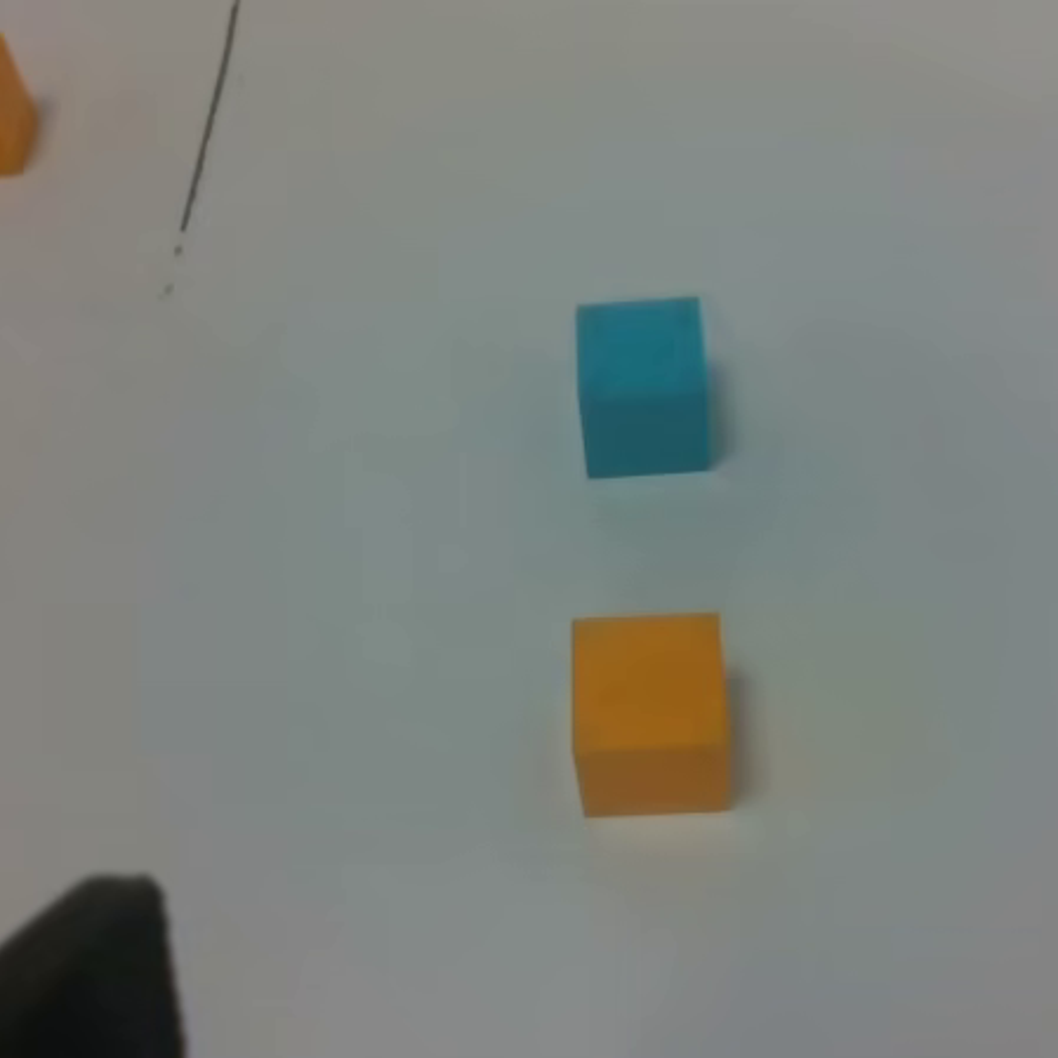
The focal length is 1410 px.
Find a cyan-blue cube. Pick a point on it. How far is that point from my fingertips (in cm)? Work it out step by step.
Where the fingertips would meet: at (639, 939), depth ~ 12.0 cm
Cyan-blue cube: at (642, 385), depth ~ 43.3 cm
Forward = object depth - fingertip depth = 43.3 - 12.0 = 31.3 cm
Right of the fingertips ~ 1.3 cm
Down from the fingertips ~ -8.9 cm
Distance = sqrt(forward**2 + right**2 + down**2) = sqrt(31.3**2 + 1.3**2 + (-8.9)**2) = 32.6 cm
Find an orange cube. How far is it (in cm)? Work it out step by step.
Location: (653, 715)
Edge pixels: (649, 617), (656, 815)
Size in the image = sqrt((656 - 649)**2 + (815 - 617)**2) = 198 px
Real size ~ 5.3 cm
Distance from the camera = focal length * real size / size in the image = 1410 * 5.3 / 198 = 37.7 cm
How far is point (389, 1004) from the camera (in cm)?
35.6
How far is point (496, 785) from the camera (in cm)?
39.3
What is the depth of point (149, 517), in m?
0.46
